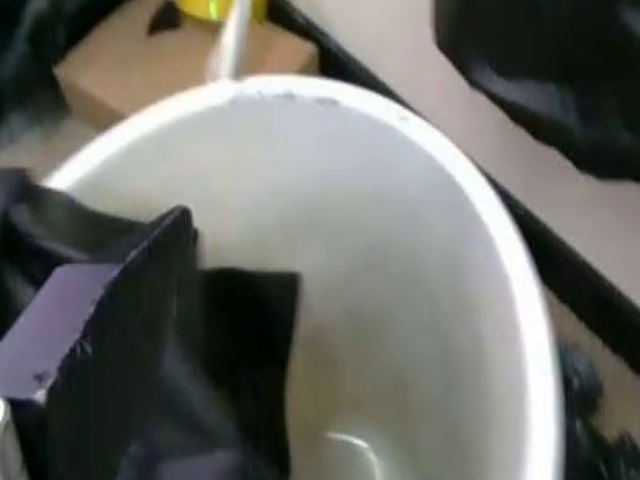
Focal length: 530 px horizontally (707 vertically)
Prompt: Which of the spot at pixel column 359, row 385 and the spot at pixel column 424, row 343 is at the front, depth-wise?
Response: The spot at pixel column 424, row 343.

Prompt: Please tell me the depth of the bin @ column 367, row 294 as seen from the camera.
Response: 0.348 m.

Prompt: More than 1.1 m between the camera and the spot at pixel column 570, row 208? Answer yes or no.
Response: No.

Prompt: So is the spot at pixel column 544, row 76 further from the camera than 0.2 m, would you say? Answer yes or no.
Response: Yes.

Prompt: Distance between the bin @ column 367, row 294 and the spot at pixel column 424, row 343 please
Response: 0.045 m.

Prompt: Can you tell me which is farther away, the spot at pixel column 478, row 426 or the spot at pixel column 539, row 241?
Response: The spot at pixel column 539, row 241.

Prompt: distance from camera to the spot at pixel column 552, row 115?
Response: 0.300 m.

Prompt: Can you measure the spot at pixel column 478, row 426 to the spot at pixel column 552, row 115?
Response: 0.140 m.

